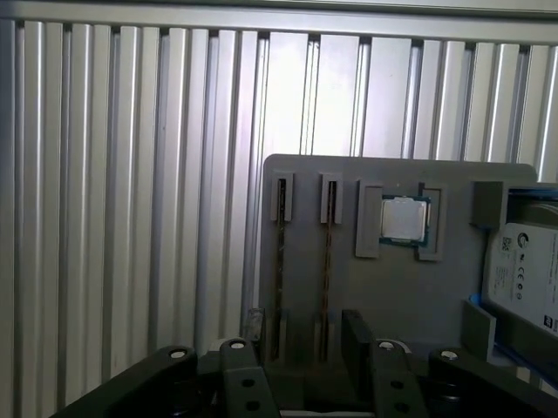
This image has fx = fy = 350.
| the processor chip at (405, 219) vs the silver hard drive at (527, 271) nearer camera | silver hard drive |
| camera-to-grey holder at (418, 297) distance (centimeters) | 26.6 |
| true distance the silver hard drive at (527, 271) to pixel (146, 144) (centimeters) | 28.3 |
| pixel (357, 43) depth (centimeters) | 26.1 |
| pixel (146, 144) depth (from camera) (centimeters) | 27.6 |
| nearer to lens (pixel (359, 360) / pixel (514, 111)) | pixel (359, 360) |
